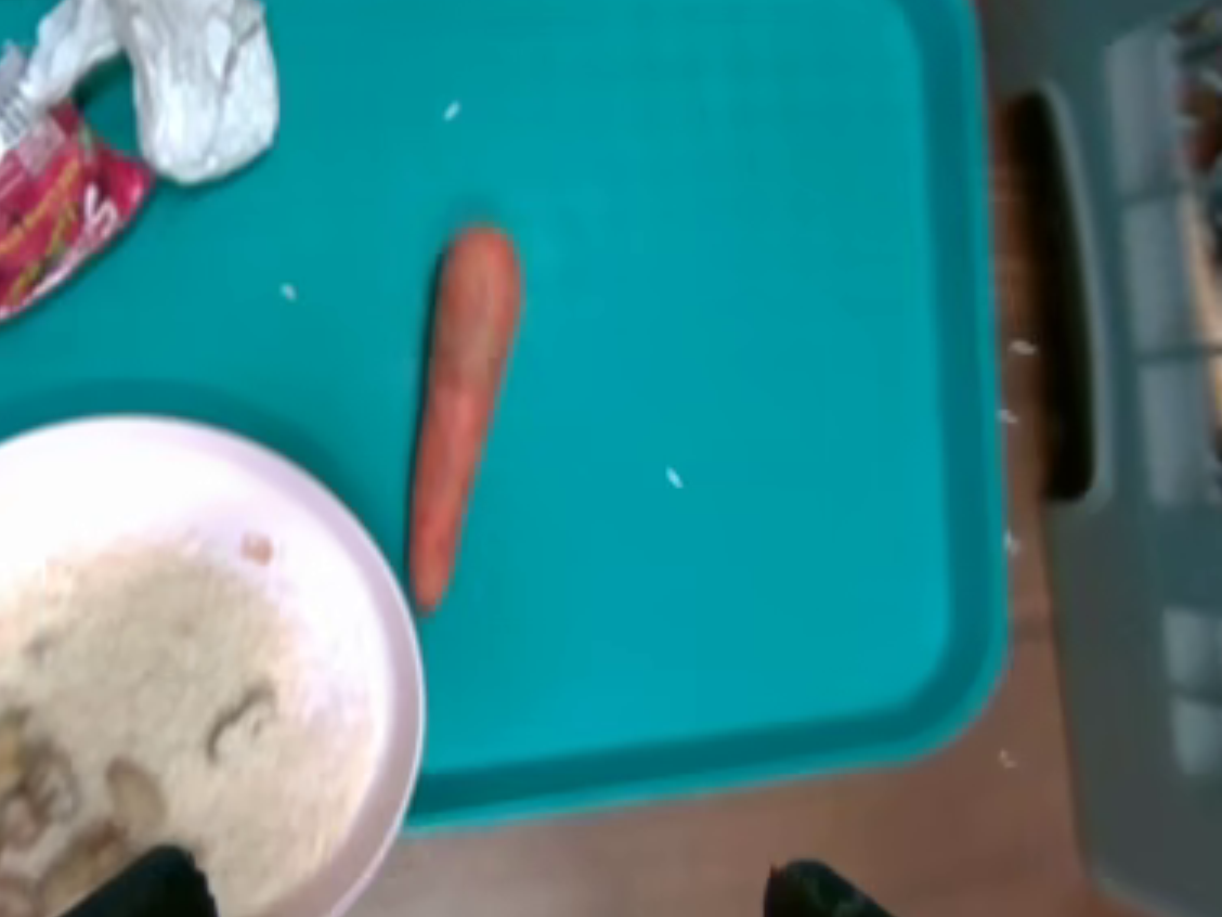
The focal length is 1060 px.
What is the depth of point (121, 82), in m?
0.34
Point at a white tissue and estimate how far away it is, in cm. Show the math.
Location: (157, 4)
Opposite edges: (54, 13), (278, 94)
Size in pixels = sqrt((278 - 54)**2 + (94 - 13)**2) = 238 px
Actual size ~ 7.0 cm
Distance from the camera = focal length * actual size / size in pixels = 1060 * 7.0 / 238 = 31.2 cm
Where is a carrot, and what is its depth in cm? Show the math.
Location: (476, 278)
Opposite edges: (434, 605), (488, 228)
Size in pixels = sqrt((488 - 434)**2 + (605 - 228)**2) = 381 px
Actual size ~ 12.7 cm
Distance from the camera = focal length * actual size / size in pixels = 1060 * 12.7 / 381 = 35.3 cm
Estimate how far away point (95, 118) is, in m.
0.34
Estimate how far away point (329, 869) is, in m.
0.35
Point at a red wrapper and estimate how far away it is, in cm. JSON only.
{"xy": [1, 196], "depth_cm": 32.3}
